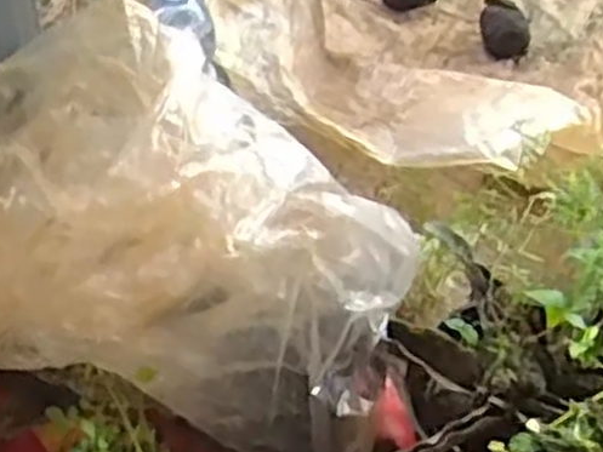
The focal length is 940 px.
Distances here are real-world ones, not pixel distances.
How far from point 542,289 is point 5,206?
35.3 centimetres

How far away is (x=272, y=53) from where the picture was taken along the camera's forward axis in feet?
3.302

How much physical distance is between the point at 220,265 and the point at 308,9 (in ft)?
1.914

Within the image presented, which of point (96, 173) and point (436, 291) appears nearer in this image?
point (96, 173)

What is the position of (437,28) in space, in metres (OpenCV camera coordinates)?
(0.151, -0.220, 1.054)

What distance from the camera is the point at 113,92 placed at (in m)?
0.646

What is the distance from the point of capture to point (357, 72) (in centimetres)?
96.3

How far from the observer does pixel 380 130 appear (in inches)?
36.01

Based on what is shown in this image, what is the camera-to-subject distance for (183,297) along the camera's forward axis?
0.566m

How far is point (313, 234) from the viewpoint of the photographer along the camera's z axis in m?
0.585

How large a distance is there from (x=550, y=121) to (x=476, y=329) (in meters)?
0.266

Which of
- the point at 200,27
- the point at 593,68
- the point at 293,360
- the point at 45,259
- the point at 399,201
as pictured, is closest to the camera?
the point at 45,259

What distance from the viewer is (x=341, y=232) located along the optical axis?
604 mm

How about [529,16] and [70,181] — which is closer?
[70,181]

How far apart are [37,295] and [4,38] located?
270mm

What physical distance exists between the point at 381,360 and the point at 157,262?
191 millimetres

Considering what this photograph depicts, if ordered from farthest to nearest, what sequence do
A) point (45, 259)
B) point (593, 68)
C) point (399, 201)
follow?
point (593, 68) → point (399, 201) → point (45, 259)

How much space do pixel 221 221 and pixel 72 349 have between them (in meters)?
0.123

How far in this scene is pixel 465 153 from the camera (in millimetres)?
825

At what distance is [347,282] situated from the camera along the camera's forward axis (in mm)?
634

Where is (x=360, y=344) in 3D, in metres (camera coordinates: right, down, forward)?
(0.042, 0.085, 0.677)

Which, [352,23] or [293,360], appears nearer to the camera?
[293,360]

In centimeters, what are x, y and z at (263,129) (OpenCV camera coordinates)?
(-2.4, -6.1, 58.9)
